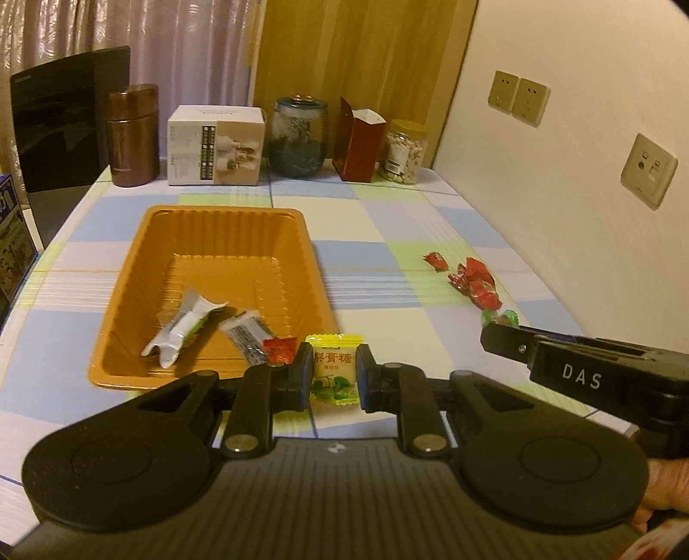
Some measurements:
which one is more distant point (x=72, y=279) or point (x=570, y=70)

point (x=570, y=70)

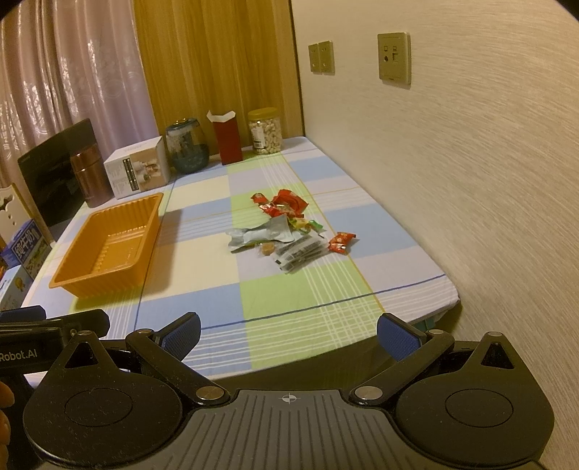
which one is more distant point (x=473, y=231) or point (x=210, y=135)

point (x=210, y=135)

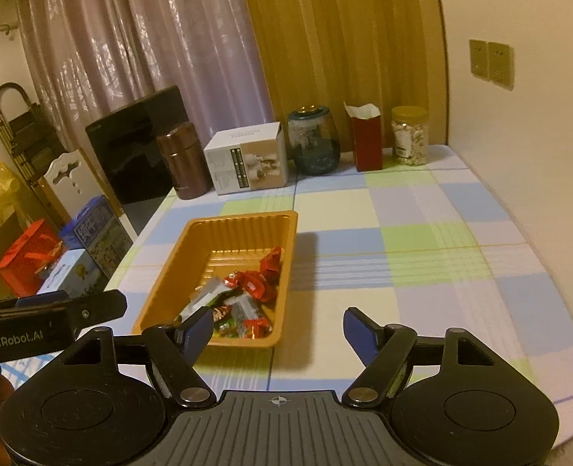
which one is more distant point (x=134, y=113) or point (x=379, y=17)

point (x=134, y=113)

